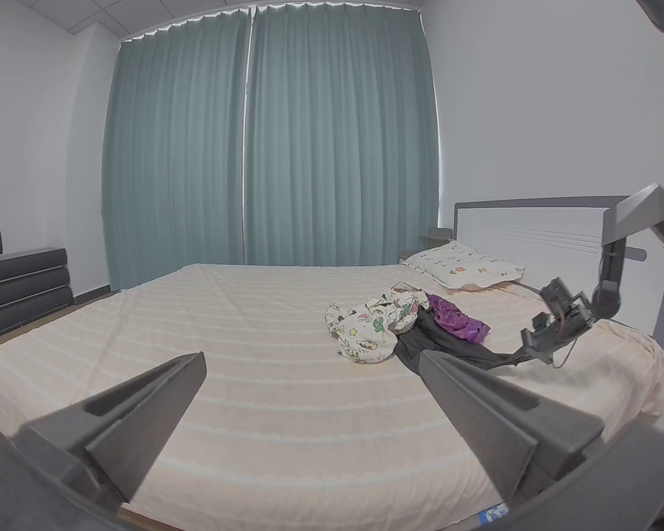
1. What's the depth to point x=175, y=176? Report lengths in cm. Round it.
around 174 centimetres
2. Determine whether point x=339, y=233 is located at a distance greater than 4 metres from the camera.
no
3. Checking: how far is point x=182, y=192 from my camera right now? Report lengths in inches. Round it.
around 70 inches
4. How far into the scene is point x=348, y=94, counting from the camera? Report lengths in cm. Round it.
around 169 centimetres
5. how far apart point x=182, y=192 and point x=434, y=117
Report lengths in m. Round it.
around 2.37 metres
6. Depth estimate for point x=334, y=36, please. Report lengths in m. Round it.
around 1.55 metres
